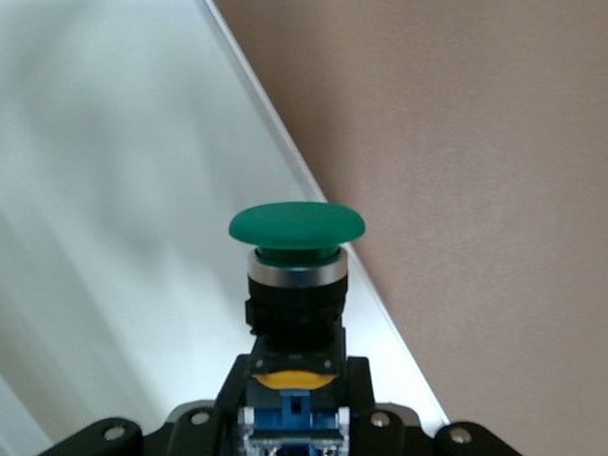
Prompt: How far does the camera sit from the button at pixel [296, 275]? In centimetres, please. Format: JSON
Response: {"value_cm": 12.3}

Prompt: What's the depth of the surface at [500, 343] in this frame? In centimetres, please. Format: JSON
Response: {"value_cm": 28.0}

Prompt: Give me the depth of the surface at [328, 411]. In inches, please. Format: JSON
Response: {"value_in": 4.9}

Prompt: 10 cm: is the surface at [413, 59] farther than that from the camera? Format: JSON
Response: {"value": true}

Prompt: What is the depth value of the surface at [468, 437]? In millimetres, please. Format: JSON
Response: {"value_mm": 106}

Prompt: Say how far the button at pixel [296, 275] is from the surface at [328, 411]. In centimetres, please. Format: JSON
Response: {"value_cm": 3.8}

